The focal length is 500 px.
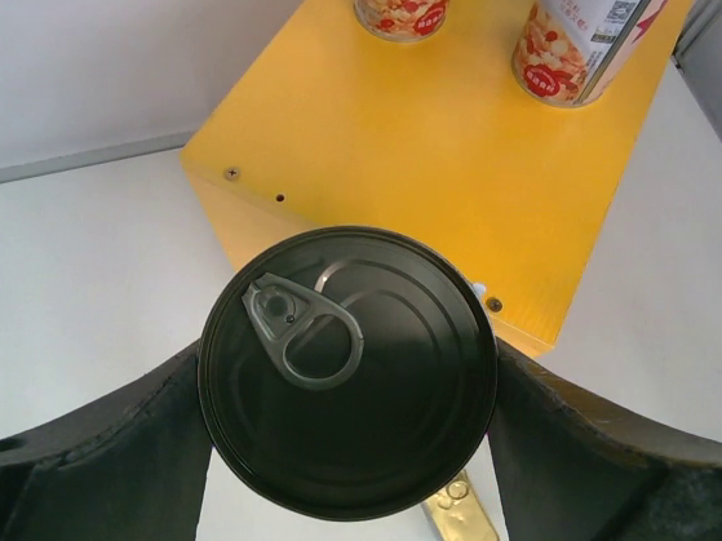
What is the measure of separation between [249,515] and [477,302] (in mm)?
513

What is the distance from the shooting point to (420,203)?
0.29m

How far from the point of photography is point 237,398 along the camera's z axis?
0.12 metres

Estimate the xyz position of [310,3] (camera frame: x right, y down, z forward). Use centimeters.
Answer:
(-3.5, -18.3, 34.8)

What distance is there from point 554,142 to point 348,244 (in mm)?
240

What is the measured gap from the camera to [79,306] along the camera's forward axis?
0.62 metres

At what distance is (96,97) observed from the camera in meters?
0.63

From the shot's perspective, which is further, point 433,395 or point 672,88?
point 672,88

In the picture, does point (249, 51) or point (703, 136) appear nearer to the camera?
point (249, 51)

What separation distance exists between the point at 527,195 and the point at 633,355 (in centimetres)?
43.4

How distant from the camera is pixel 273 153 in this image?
0.988ft

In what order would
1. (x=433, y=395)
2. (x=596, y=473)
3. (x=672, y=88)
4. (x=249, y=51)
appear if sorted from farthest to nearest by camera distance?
(x=672, y=88)
(x=249, y=51)
(x=433, y=395)
(x=596, y=473)

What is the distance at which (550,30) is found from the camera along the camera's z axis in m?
0.29

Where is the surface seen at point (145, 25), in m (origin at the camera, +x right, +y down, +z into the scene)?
(-0.240, -0.273, 0.561)

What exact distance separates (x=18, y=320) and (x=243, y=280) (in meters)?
0.63

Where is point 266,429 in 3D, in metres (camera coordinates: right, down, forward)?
(-0.023, 0.039, 0.122)

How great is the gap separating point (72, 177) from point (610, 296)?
741 millimetres

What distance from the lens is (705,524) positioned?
0.05m

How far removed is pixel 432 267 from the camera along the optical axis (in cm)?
12.3

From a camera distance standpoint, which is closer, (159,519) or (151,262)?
(159,519)

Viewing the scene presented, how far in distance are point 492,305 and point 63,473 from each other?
233 millimetres

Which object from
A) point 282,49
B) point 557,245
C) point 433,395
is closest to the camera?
point 433,395

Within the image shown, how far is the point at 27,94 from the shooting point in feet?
1.97
